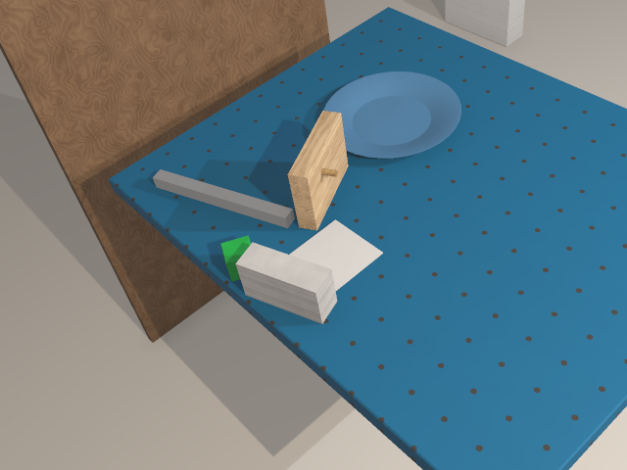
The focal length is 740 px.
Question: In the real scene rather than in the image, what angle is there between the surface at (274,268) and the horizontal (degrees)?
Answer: 0 deg.

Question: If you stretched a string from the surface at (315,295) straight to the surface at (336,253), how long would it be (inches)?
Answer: 5.1 inches.

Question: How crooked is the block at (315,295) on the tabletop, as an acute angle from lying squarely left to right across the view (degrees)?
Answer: 30 deg.

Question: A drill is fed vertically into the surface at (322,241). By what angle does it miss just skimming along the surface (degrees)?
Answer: 90 deg.

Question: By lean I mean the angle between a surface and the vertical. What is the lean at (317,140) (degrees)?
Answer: 90 deg.

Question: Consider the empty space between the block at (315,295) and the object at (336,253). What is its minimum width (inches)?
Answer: 0.3 inches.

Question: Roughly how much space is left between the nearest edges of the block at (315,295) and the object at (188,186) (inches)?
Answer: 3.4 inches.

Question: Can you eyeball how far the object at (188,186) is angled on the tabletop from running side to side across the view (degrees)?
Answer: 29 deg.

